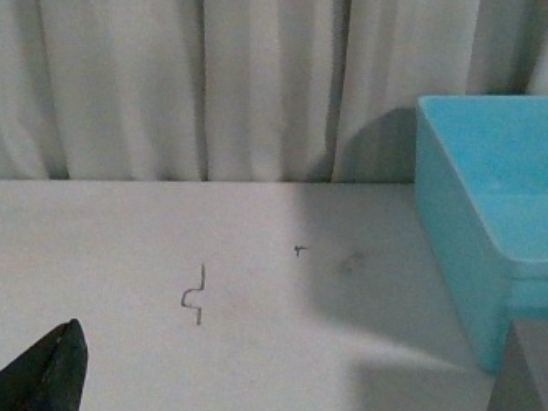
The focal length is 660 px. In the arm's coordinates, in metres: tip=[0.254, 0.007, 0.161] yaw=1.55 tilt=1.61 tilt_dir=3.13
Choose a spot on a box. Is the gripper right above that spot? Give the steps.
Box: pixel (527, 263)
Where the gripper would land: below the image
Error right in the image ≈ 0.137 m
Error up in the image ≈ 0.233 m
Image right, in the arm's axes = (cos(yaw), sin(yaw)) = (cos(1.55), sin(1.55)) = (0.021, 1.000)
Image up, in the arm's axes = (-sin(yaw), cos(yaw)) = (-1.000, 0.021)
Move = error right · image right + error up · image up = 0.137 · (0.021, 1.000) + 0.233 · (-1.000, 0.021) = (-0.230, 0.142) m
Target = tip + move = (0.254, 0.007) + (-0.230, 0.142) = (0.024, 0.149) m
Distance to move = √((-0.230)² + 0.142²) = 0.270 m
Lined up (within 0.02 m)? 0.270 ≥ 0.02, so no
